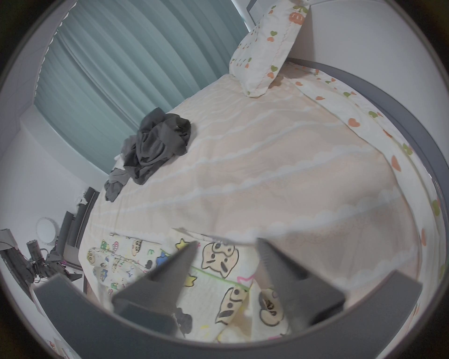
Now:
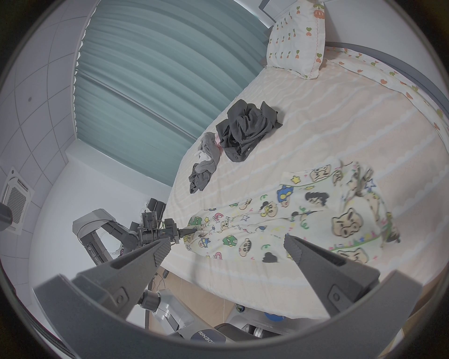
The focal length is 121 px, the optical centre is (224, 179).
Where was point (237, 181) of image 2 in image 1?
[129, 208]
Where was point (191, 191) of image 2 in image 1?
[106, 199]
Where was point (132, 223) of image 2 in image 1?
[67, 212]
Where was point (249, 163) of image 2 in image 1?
[142, 192]
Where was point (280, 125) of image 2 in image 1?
[185, 152]
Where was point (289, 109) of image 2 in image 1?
[201, 133]
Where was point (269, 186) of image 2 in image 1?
[140, 233]
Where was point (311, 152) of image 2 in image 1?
[181, 213]
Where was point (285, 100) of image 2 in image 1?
[208, 118]
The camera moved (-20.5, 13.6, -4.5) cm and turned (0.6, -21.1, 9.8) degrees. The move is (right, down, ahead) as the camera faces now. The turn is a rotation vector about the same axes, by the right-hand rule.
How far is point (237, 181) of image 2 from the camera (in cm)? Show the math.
Match in image 1: (129, 208)
Lens distortion: too large to triangulate
Depth by eye ≈ 46.7 cm
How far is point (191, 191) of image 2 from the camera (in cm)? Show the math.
Match in image 1: (106, 199)
Lens distortion: too large to triangulate
Depth by eye ≈ 77.8 cm
